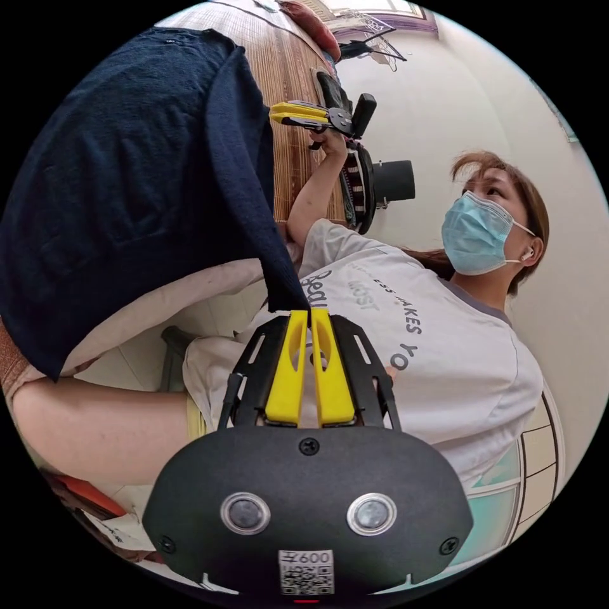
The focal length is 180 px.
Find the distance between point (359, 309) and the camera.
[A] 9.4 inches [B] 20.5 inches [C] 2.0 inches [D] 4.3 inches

A

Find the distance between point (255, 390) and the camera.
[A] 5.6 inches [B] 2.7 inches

B

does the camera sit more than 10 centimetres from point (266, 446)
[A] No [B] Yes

A

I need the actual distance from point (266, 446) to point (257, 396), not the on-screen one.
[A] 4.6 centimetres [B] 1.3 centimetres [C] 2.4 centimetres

C

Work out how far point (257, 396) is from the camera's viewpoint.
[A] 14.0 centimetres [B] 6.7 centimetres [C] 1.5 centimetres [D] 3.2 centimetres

B

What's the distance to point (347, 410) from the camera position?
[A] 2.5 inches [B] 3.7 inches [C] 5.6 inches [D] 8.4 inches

A

